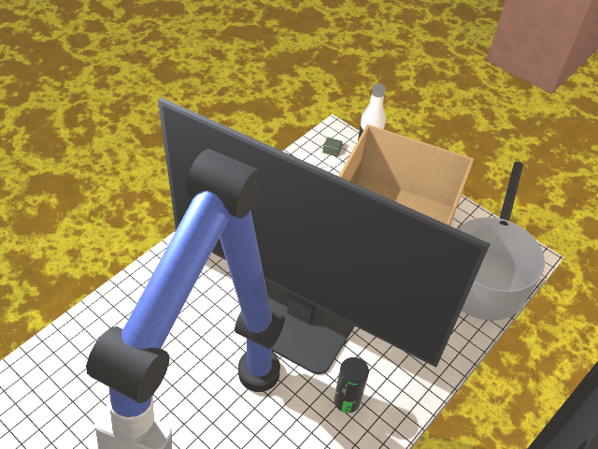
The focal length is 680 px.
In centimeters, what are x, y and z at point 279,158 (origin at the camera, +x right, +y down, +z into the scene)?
(-3.1, -10.7, 110.9)

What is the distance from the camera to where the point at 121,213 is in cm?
282.9

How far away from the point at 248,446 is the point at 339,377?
21.8 cm

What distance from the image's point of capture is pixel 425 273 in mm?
1115

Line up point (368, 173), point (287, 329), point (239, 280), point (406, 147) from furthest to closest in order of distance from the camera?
point (368, 173) > point (406, 147) > point (287, 329) > point (239, 280)

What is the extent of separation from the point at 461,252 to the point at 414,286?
0.465ft

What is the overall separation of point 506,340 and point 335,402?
1403mm

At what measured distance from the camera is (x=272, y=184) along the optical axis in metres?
1.166

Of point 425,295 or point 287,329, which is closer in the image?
point 425,295

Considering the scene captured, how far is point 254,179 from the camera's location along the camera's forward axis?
80.9cm

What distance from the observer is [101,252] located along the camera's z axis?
8.854 feet

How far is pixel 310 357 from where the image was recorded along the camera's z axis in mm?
1393

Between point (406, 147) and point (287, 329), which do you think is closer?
point (287, 329)

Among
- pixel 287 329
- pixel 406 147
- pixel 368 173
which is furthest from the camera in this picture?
pixel 368 173

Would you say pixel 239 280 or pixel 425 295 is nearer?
pixel 239 280

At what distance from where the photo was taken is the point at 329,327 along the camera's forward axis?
4.726 ft

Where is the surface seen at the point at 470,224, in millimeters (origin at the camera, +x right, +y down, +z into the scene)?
(382, -1, 1520)

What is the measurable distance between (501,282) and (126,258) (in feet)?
5.275

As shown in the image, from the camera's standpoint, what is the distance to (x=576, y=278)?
8.986 ft

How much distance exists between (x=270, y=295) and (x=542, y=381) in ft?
4.569

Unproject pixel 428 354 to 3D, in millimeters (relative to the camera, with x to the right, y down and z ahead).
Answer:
(240, 240, 1268)

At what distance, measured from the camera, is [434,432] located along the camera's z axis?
2.295m

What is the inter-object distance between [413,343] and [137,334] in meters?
0.649
